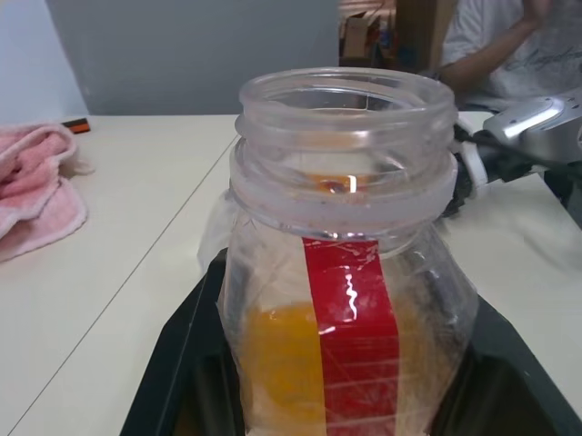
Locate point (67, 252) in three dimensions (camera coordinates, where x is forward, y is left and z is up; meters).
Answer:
(0.355, 0.226, -0.034)

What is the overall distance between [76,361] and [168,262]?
0.359ft

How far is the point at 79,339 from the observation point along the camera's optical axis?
0.878 feet

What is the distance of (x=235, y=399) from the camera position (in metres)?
0.07

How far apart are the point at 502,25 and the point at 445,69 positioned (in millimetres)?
170

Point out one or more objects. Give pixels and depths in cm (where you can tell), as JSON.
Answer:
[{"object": "person", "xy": [508, 45], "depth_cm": 90.2}, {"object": "red stripe label", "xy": [351, 318]}]

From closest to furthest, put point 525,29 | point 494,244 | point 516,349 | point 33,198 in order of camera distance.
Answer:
point 516,349 → point 494,244 → point 33,198 → point 525,29

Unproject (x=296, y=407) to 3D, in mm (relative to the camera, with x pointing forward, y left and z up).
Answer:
(62, -1, -33)

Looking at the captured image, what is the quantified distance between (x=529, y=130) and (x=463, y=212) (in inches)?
3.98

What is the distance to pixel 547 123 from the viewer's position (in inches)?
10.87

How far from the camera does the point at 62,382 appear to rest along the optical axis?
0.24 m

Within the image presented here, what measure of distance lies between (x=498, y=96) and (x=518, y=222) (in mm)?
756

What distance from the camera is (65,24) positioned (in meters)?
0.67

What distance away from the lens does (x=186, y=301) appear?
0.07 m

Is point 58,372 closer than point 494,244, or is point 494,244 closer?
point 58,372

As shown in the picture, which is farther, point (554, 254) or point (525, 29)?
point (525, 29)

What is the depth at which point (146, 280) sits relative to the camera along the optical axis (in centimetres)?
31.6

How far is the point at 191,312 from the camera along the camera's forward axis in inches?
2.64
